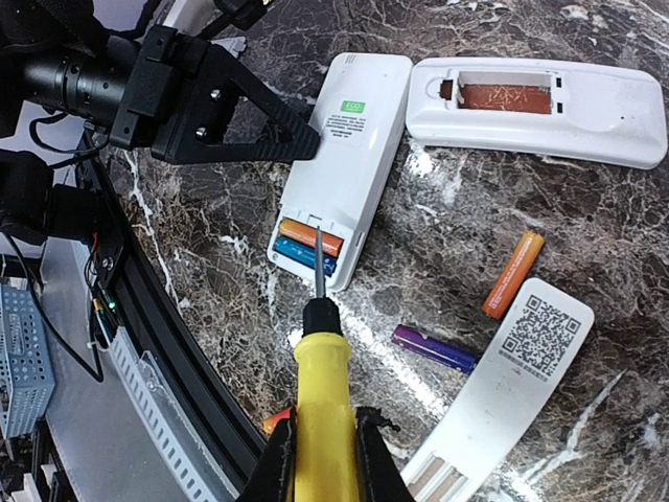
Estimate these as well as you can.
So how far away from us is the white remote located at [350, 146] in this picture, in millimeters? approximately 185 mm
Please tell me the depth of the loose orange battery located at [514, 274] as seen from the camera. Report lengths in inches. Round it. approximately 6 in
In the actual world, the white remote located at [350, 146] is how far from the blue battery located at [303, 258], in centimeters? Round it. approximately 7 cm
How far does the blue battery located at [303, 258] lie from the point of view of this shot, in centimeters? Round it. approximately 20 cm
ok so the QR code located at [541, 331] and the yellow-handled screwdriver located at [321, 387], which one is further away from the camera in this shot the QR code
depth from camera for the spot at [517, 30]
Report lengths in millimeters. approximately 156 mm
